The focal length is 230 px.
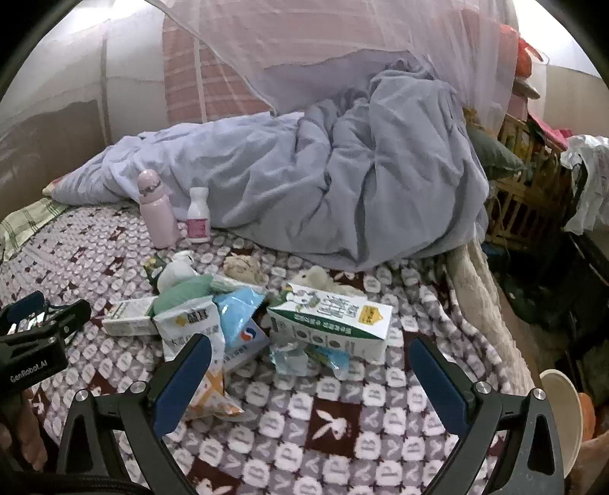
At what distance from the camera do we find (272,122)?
42.2 centimetres

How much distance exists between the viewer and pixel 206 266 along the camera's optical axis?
0.391 meters

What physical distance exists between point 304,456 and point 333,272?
25.5cm

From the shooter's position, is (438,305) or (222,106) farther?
(222,106)

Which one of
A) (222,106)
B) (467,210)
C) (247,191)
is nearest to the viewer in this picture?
(467,210)

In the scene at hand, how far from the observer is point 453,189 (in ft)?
0.876

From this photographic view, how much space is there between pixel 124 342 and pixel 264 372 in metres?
0.211

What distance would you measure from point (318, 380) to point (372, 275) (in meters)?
0.179

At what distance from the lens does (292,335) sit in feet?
0.769

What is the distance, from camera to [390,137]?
273mm

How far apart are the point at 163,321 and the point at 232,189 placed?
0.258m

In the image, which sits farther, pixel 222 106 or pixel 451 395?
pixel 222 106

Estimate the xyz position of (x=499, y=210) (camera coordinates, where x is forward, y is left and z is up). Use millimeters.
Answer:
(785, -887, 273)

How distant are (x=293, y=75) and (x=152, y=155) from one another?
0.465m

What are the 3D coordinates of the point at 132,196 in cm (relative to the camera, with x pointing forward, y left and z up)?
(52.1, 50.6, 21.4)

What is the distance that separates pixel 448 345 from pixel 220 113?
1590mm

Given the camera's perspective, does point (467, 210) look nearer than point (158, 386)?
No

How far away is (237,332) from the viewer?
0.212 metres

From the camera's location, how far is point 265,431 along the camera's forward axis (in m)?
0.185

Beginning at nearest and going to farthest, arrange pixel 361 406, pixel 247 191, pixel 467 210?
pixel 361 406
pixel 467 210
pixel 247 191

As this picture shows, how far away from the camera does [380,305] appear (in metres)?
0.223

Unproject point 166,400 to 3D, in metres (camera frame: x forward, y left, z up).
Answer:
(0.063, 0.050, -0.046)

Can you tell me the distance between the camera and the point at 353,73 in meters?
0.356
